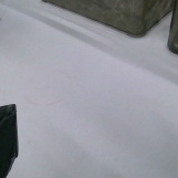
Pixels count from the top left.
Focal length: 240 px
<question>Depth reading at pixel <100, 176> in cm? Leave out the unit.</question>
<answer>13.7</answer>
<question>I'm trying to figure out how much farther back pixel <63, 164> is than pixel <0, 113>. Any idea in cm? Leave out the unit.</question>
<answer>6.2</answer>
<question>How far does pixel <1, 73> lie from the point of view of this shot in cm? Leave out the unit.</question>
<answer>21.2</answer>
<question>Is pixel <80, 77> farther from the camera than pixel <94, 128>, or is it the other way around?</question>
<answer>pixel <80, 77></answer>
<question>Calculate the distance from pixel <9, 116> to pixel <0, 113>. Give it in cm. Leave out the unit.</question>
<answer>0.3</answer>
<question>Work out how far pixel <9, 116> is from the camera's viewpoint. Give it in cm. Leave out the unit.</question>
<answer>8.4</answer>
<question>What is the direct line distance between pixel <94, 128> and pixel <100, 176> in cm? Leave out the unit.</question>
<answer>3.4</answer>
